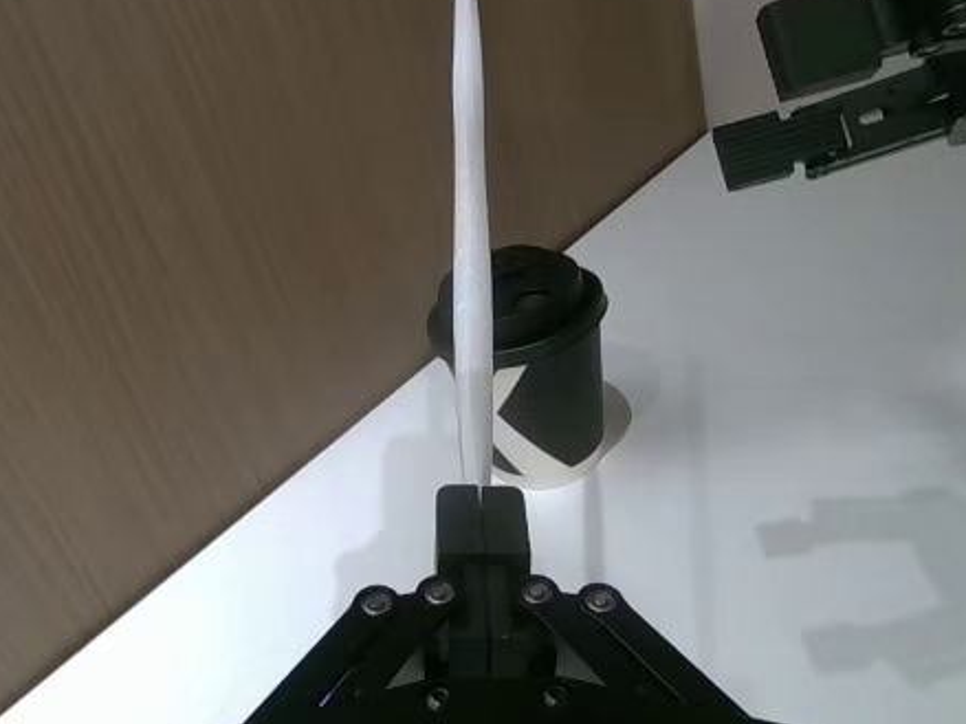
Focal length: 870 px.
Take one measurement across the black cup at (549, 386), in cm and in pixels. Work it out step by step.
True size ≈ 12.2 cm
Edge pixels: (548, 249), (551, 484)
Apparent size = √((551 - 548)² + (484 - 249)²) = 235 px
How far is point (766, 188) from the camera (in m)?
0.704
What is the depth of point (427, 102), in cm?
55.8
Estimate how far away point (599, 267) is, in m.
0.653
